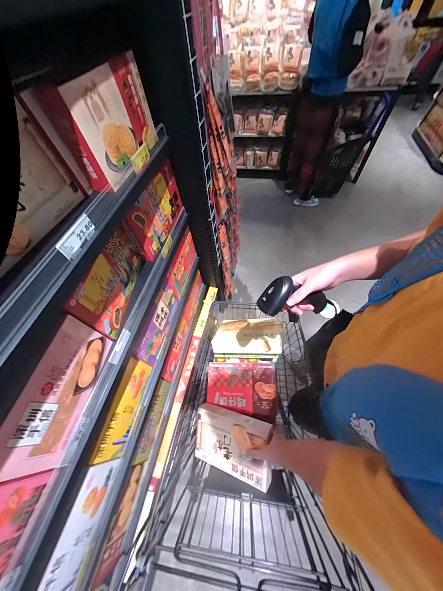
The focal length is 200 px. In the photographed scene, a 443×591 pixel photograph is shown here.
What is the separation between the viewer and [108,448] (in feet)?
1.890

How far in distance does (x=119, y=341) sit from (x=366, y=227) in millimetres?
2257

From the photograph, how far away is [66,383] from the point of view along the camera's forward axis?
433mm

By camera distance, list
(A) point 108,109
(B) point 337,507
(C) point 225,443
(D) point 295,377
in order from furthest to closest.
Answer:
(D) point 295,377 > (C) point 225,443 > (A) point 108,109 > (B) point 337,507

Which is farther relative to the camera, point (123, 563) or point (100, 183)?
point (123, 563)

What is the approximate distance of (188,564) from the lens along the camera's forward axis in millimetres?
421

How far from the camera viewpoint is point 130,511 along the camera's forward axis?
0.743 meters

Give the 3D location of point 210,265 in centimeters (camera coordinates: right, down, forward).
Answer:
(-6.7, -18.0, 120.1)

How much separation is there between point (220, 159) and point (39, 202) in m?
0.605

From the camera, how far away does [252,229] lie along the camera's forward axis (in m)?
2.056

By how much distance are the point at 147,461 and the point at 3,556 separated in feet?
1.773

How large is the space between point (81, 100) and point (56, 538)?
35.53 inches

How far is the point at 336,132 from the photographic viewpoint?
79.73 inches

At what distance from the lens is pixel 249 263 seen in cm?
199.8

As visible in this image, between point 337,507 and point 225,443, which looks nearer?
point 337,507

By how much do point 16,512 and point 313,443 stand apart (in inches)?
22.59

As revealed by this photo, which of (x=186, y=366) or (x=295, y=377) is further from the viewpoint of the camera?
(x=186, y=366)

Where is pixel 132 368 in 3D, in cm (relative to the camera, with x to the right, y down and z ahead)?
(-28.8, 23.7, 65.2)

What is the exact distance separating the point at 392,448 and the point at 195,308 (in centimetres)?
107.4

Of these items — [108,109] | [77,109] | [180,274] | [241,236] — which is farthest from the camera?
[241,236]

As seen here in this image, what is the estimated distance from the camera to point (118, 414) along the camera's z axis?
1.999 feet

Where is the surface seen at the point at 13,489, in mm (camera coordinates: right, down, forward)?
(-356, 333, 344)

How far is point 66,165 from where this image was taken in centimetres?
42.9
